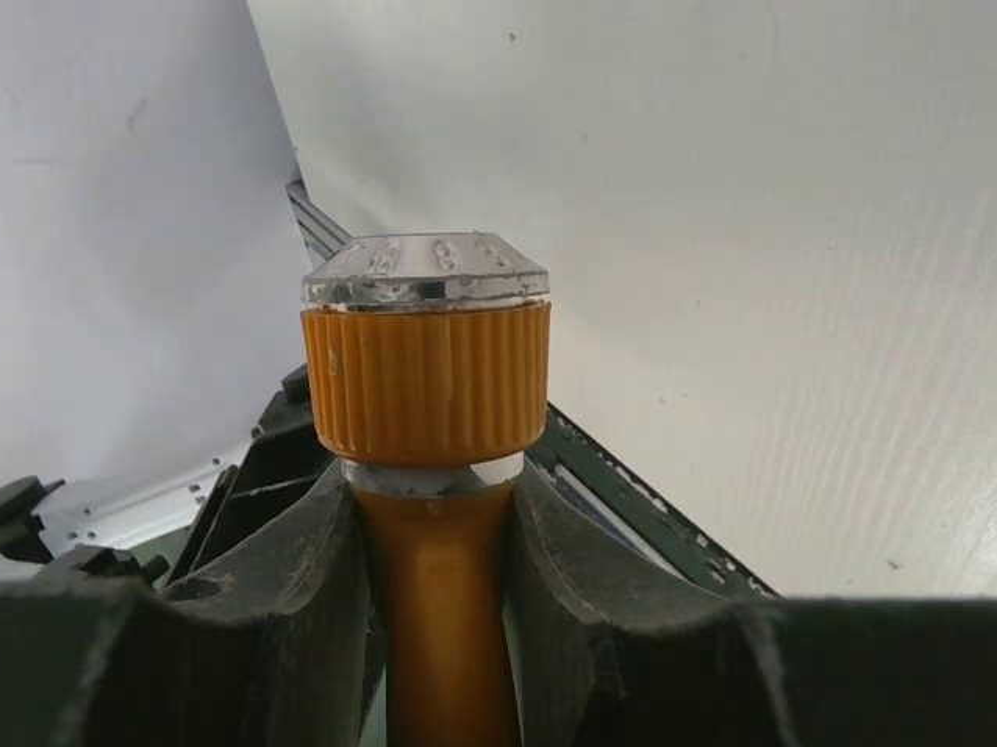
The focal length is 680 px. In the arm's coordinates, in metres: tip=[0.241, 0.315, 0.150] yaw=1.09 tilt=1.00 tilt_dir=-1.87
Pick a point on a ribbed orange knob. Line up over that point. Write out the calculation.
Ribbed orange knob: pixel (425, 378)
Going straight down, the gripper lands at: (851, 203)
Offset right in the image ≈ 0.012 m, ignoring height (the point only appears left of the landing spot because of the viewpoint)
Offset up in the image ≈ 0.058 m, ignoring height (the point only appears below the landing spot because of the viewpoint)
Image right, in the arm's axes = (cos(yaw), sin(yaw)) = (cos(1.09), sin(1.09)) = (0.462, 0.887)
Image up, in the arm's axes = (-sin(yaw), cos(yaw)) = (-0.887, 0.462)
Move = offset right * image right + offset up * image up = 0.012 * (0.462, 0.887) + 0.058 * (-0.887, 0.462) = (-0.046, 0.037) m
New position = tip + move = (0.241, 0.315) + (-0.046, 0.037) = (0.195, 0.352) m
Length of the move = sqrt((-0.046)^2 + 0.037^2) = 0.059 m
Lined up before moving (within 0.02 m)? 0.059 >= 0.02, so no
